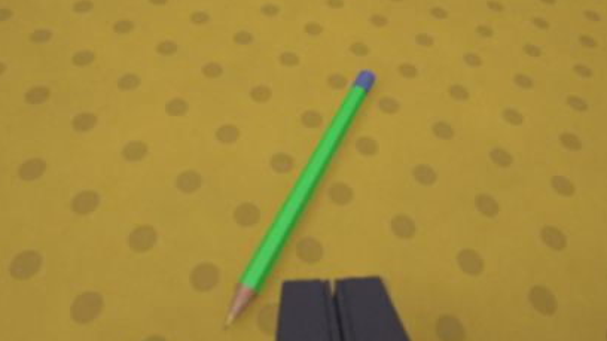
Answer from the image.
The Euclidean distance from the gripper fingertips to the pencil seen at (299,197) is 0.065 metres.
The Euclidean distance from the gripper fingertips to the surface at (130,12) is 0.184 metres.
